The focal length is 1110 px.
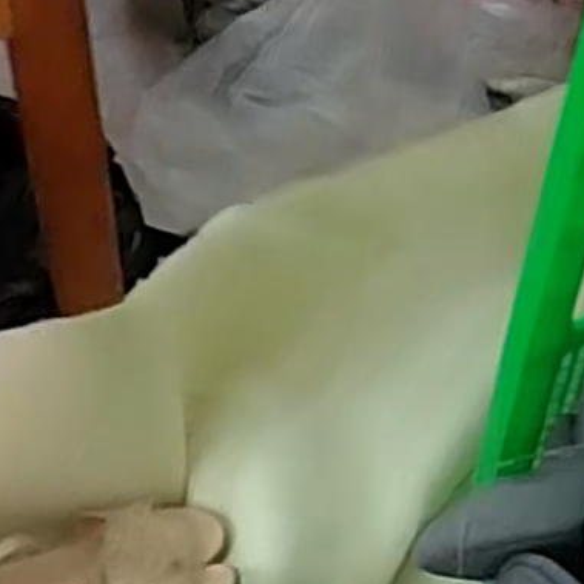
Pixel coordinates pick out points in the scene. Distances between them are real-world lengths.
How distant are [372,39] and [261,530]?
0.77 m

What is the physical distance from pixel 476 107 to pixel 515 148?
0.26m

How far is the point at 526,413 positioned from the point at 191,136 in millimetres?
570

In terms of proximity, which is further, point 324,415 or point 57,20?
point 324,415

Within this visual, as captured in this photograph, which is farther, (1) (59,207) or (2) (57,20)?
(1) (59,207)

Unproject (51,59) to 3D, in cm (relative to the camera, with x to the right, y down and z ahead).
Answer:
(-15.2, -14.8, 72.0)

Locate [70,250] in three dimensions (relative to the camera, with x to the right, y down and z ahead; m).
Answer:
(-0.164, -0.031, 0.838)

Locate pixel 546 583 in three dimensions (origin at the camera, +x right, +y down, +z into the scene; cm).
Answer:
(15.2, 17.4, 64.9)

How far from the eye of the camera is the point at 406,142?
1253 millimetres

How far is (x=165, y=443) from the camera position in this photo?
84.4cm

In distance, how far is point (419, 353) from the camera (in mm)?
1107

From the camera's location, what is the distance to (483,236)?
1.16 meters

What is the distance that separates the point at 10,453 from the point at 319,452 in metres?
0.25

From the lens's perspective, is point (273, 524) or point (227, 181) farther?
point (227, 181)

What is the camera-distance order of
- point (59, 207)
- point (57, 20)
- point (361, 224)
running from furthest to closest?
point (361, 224) > point (59, 207) > point (57, 20)

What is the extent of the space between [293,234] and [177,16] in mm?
520

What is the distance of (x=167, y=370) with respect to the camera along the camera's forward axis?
0.83 meters

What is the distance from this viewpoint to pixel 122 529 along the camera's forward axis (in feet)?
2.85

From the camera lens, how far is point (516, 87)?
144.5cm

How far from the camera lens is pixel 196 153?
120.7 cm

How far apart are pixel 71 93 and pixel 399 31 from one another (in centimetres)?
76.8

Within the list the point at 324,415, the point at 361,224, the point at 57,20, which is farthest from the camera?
the point at 361,224

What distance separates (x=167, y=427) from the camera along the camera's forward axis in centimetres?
84.1
